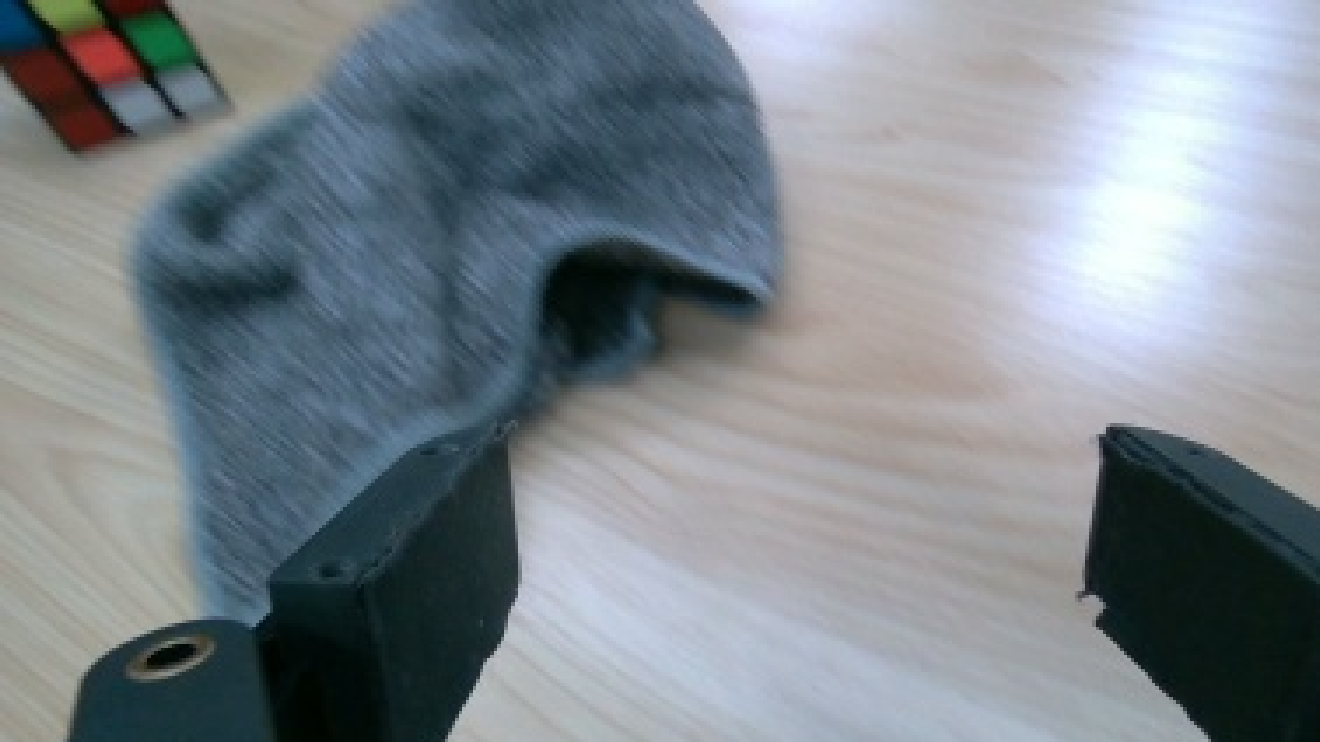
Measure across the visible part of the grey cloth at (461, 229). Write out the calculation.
Physical size ≈ 17.5 cm
Opposite edges: (173, 408), (733, 62)
Size in pixels = √((733 - 173)² + (408 - 62)²) = 658 px
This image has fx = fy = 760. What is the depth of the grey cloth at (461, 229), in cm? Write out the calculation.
Depth = focal length × physical size / size in pixels = 760 × 17.5 / 658 = 20.2 cm
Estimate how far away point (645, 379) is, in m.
0.20
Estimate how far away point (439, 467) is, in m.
0.08
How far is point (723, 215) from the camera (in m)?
0.21
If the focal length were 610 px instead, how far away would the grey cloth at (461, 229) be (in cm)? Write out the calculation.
Depth = focal length × physical size / size in pixels = 610 × 17.5 / 658 = 16.2 cm
